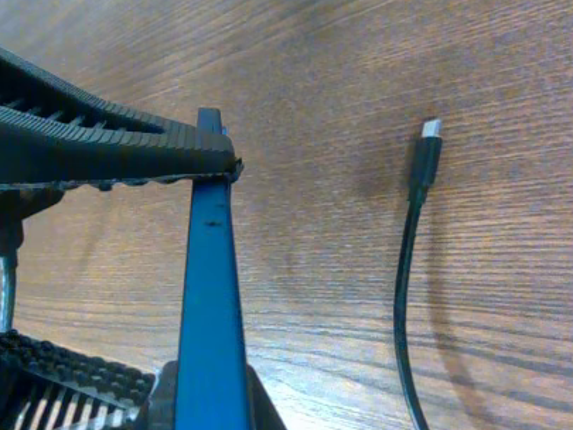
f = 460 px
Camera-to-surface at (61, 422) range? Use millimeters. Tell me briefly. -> Maybe 125 millimeters.
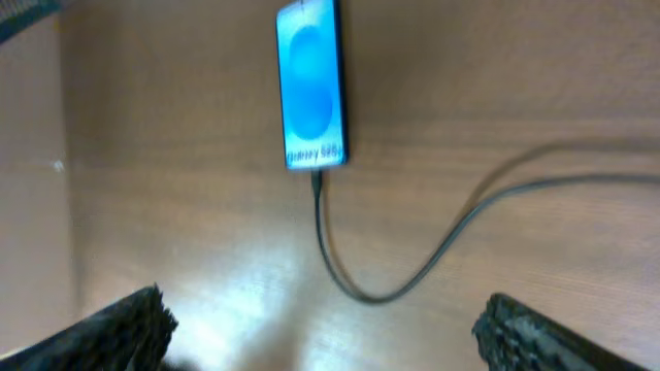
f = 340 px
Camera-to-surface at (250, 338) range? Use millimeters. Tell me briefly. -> Maybe 403 millimeters.
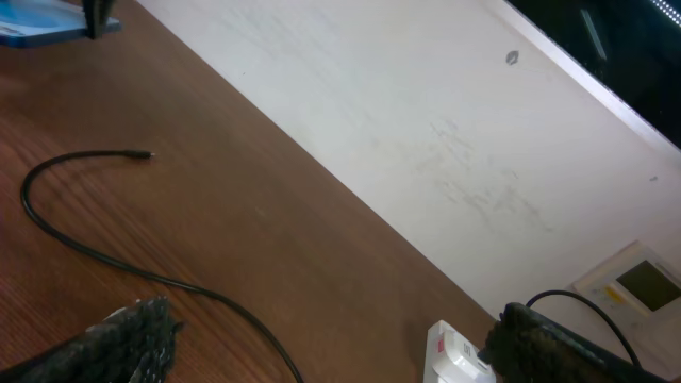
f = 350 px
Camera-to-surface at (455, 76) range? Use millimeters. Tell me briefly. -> Maybe 544 millimeters.
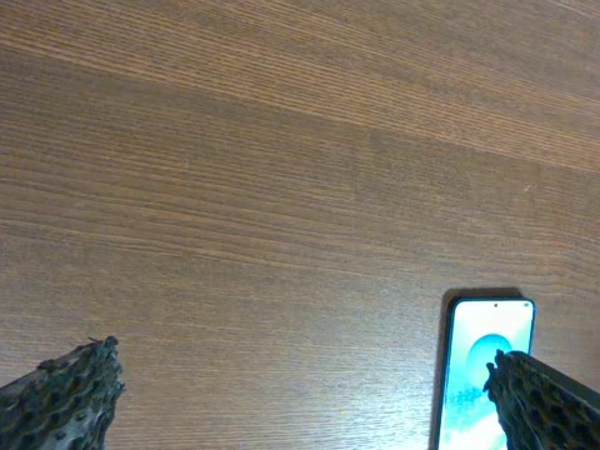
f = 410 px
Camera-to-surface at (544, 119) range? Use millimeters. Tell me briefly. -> Maybe 316 millimeters.
